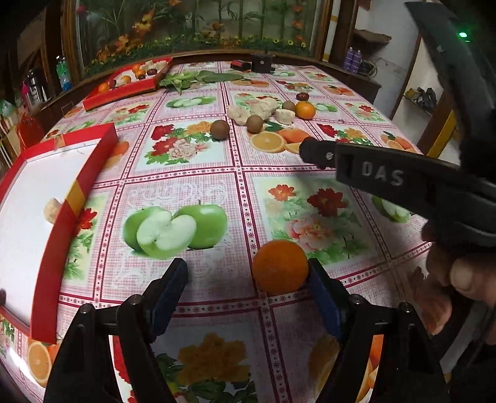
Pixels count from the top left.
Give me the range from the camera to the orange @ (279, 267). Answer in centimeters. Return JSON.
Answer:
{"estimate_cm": 10.4}
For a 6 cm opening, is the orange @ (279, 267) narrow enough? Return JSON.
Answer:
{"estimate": true}
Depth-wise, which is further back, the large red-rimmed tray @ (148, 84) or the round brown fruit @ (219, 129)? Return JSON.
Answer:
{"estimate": "large red-rimmed tray"}
